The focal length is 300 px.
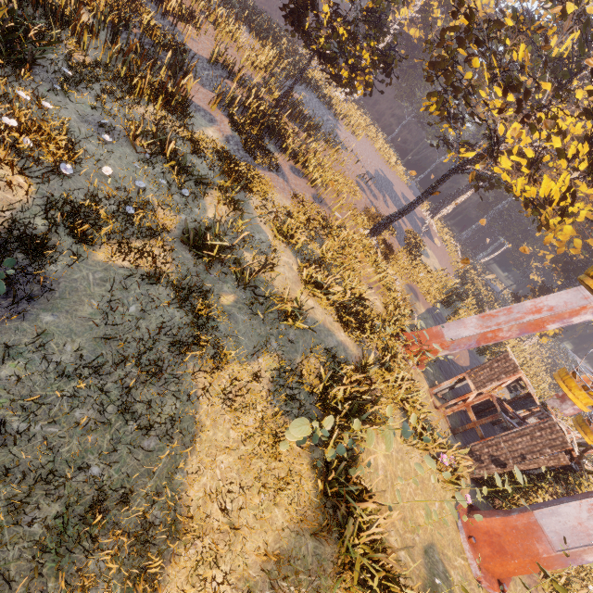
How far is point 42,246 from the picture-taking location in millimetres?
5992

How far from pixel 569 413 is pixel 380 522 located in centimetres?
2191

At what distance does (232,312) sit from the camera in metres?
8.57

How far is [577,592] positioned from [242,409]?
606 inches

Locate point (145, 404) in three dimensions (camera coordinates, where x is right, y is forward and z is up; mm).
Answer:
(-3054, 5977, -2176)

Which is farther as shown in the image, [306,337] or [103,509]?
[306,337]

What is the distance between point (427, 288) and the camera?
78.3ft

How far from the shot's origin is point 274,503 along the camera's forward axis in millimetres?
6078

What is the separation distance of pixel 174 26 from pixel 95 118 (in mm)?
13334

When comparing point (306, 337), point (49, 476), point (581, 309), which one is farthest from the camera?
point (581, 309)

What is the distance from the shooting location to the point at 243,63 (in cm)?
2283

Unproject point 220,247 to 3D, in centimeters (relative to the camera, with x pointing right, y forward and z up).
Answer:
(-239, 927, 152)

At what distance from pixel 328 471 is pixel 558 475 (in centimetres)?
1096

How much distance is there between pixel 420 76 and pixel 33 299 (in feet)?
225

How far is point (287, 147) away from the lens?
18.5 meters

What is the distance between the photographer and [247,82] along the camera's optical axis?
66.6ft

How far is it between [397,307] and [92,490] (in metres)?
15.6

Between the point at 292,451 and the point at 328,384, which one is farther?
the point at 328,384

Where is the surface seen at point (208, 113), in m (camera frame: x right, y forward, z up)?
(-4.49, 15.20, 9.38)

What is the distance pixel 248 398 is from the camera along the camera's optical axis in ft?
23.7

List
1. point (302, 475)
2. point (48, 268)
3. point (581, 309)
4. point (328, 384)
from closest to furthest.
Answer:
point (48, 268)
point (302, 475)
point (328, 384)
point (581, 309)

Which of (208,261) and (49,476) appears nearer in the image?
(49,476)

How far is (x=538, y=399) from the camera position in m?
15.3
